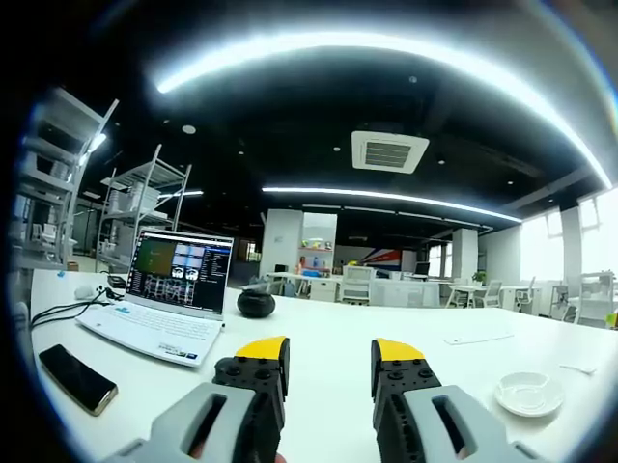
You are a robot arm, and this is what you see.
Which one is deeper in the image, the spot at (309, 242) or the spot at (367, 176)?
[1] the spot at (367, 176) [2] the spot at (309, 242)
2
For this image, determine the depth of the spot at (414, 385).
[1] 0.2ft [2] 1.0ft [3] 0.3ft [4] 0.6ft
1
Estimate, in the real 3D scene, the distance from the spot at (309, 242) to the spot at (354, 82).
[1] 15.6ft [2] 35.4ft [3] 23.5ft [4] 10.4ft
4
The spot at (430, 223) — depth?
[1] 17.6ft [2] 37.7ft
1
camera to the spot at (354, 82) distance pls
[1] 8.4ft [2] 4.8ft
2
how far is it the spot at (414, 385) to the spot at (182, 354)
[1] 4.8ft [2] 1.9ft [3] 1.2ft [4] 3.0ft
3
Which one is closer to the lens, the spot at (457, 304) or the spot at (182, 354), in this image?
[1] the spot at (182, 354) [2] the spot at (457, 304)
1
